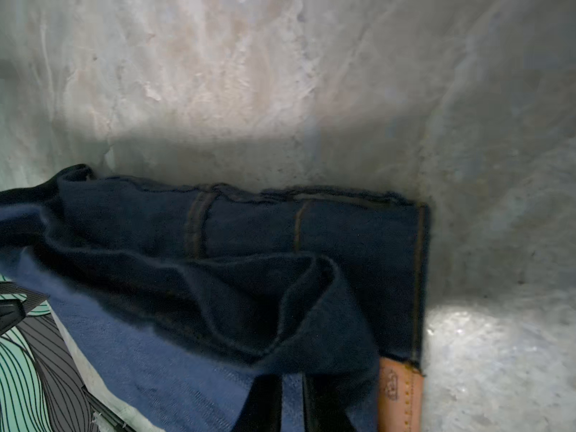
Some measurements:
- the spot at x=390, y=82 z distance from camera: 3.2 in
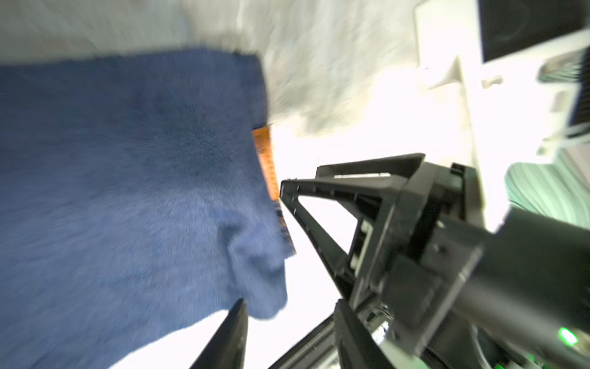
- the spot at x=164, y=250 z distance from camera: 6.1 in
